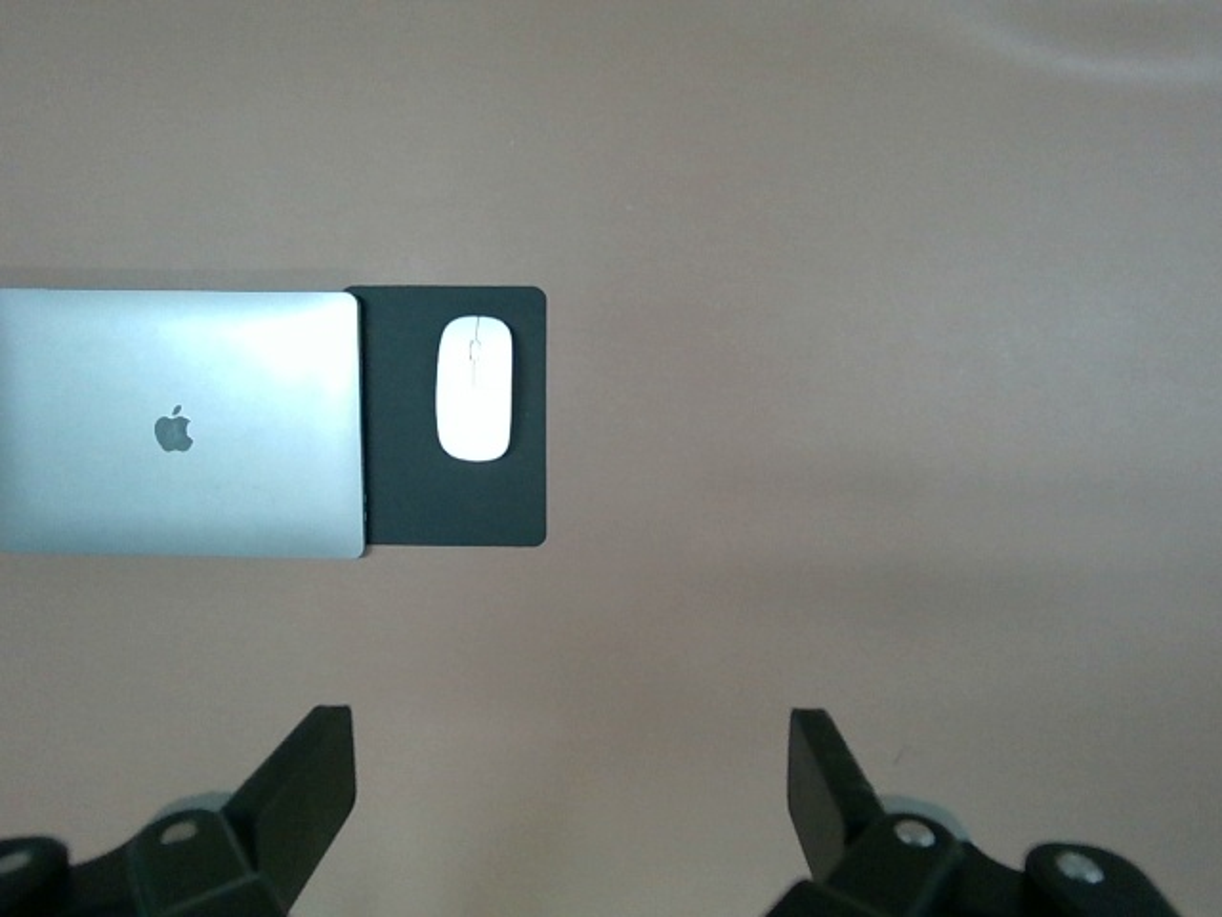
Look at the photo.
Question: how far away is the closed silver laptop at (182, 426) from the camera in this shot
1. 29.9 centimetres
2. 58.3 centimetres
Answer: 2. 58.3 centimetres

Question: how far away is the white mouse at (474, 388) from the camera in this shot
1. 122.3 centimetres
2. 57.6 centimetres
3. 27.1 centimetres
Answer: 2. 57.6 centimetres

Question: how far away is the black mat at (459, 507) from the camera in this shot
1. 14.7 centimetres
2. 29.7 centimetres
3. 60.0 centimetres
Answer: 3. 60.0 centimetres

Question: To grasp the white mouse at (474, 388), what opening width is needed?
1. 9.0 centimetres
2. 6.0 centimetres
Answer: 2. 6.0 centimetres

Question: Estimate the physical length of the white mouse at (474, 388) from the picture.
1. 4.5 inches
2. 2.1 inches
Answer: 1. 4.5 inches

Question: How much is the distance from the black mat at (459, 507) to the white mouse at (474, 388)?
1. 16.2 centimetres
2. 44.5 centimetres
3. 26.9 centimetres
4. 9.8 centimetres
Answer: 4. 9.8 centimetres

